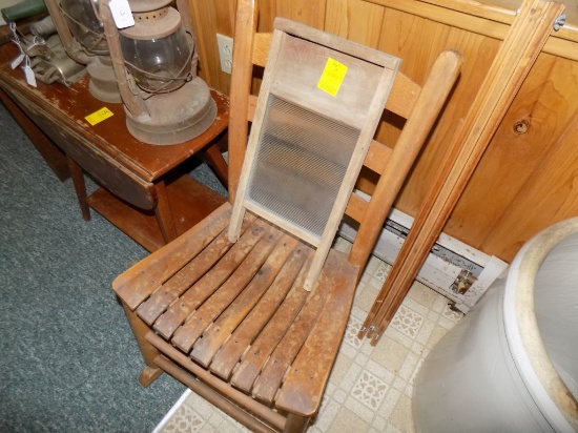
What is the longest dimension of the metal lamp base near [176, 115]?
[1] 0.19 meters
[2] 0.11 meters
[3] 0.33 meters
[4] 0.57 meters
Answer: 1
How far from the camera would you say the metal lamp base near [176, 115] is?
[1] 1.19 meters
[2] 2.44 meters
Answer: 1
How far is it from the wooden washboard frame near [323, 106] over to the chair leg near [144, 348]?
[1] 0.44 meters
[2] 0.67 meters
Answer: 2
The wooden washboard frame near [323, 106] or the table leg near [79, 187], which one's closer?
[1] the table leg
[2] the wooden washboard frame
Answer: 2
